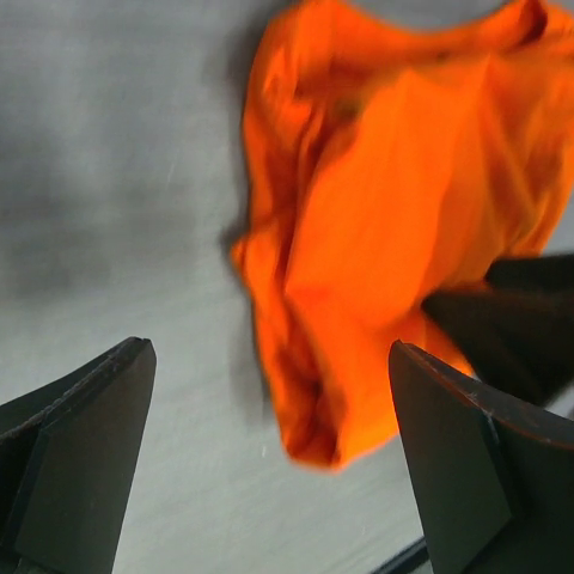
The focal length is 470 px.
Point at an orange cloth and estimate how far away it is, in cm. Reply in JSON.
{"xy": [414, 156], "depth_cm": 19.7}
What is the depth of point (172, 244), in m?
0.180
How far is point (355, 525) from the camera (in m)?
0.331
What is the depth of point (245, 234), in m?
0.194
